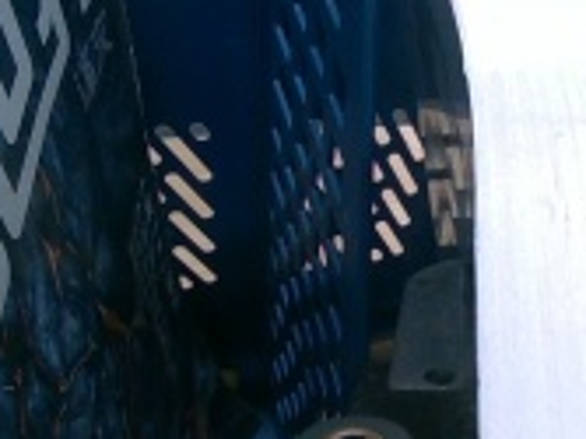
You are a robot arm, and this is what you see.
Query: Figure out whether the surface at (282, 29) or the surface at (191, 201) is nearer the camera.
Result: the surface at (282, 29)
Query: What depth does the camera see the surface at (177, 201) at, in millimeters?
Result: 292 millimetres
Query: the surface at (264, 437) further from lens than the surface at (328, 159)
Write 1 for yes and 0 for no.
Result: 1
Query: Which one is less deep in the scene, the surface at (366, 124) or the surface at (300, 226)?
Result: the surface at (366, 124)
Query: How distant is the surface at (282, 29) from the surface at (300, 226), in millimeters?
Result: 54 millimetres
